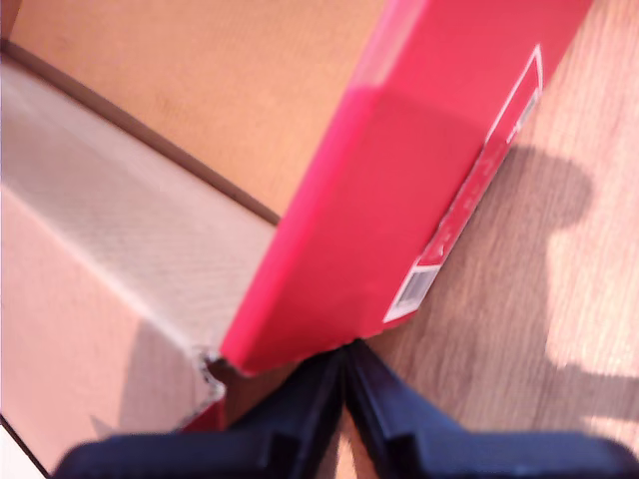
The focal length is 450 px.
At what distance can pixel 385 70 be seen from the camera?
0.232 ft

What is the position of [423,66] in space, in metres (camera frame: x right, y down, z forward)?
(0.016, -0.031, 0.077)

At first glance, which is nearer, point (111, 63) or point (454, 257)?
point (454, 257)

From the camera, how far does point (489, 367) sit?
16.4cm

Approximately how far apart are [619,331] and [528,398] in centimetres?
3.7

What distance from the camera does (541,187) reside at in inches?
6.31

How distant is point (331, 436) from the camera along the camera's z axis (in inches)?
4.13

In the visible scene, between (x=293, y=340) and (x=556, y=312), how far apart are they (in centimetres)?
10.6

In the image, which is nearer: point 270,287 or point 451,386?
point 270,287

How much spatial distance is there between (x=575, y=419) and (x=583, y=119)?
0.334ft

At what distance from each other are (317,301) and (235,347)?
0.019 m

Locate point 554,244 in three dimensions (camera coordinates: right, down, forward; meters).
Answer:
(0.077, -0.001, 0.157)

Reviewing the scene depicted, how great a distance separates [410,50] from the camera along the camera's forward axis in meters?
0.072

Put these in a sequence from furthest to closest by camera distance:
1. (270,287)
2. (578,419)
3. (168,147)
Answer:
1. (168,147)
2. (578,419)
3. (270,287)

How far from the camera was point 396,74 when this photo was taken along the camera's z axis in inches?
2.83

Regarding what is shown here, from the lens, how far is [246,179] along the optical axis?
0.211m

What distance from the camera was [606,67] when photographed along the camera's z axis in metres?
0.153

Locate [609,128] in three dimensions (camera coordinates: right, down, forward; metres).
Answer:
(0.093, -0.040, 0.152)

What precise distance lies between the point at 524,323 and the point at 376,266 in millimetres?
80

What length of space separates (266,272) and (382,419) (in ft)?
0.113

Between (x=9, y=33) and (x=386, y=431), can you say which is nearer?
(x=386, y=431)

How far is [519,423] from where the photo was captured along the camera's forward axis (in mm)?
159

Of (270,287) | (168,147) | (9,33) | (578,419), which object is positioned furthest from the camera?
(9,33)
